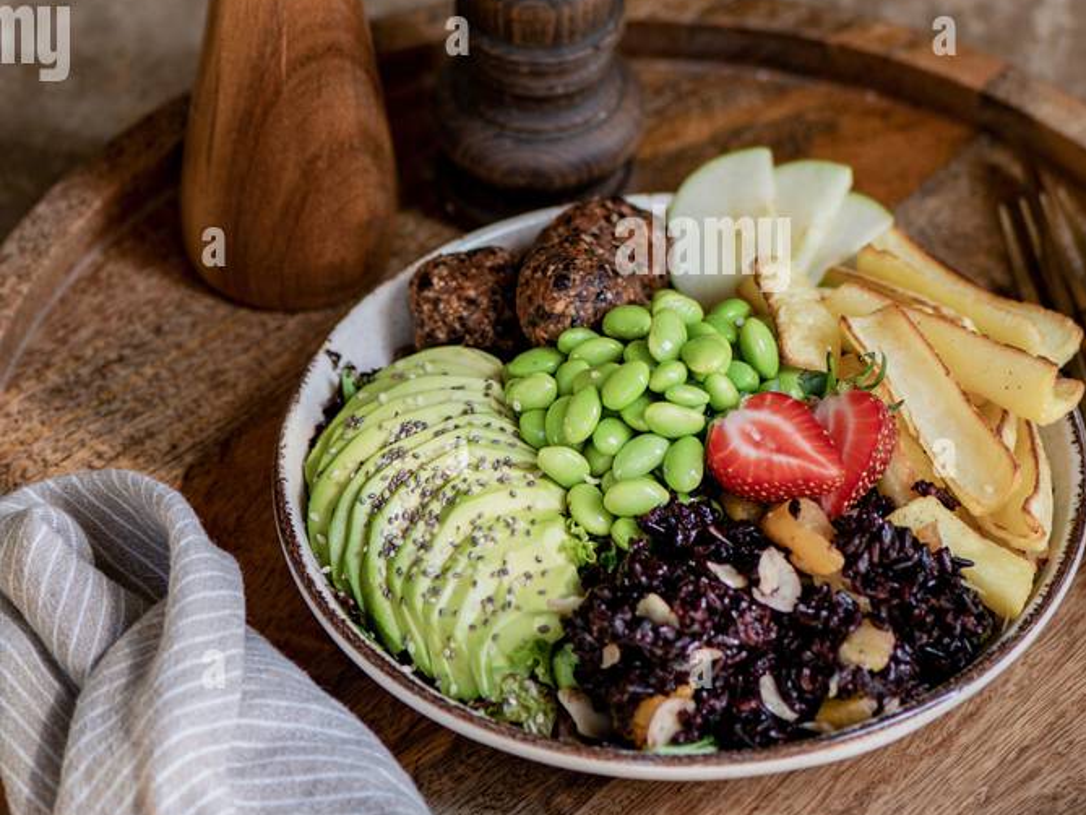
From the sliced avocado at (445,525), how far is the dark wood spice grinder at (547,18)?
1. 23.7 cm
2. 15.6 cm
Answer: 2
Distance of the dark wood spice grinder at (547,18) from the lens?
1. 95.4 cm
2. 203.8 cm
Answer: 1
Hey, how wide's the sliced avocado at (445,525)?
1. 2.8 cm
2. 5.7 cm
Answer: 2
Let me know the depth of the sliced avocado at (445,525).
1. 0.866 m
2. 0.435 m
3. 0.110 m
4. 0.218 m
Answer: 1
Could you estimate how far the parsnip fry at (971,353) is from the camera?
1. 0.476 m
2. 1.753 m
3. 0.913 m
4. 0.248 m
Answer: 3
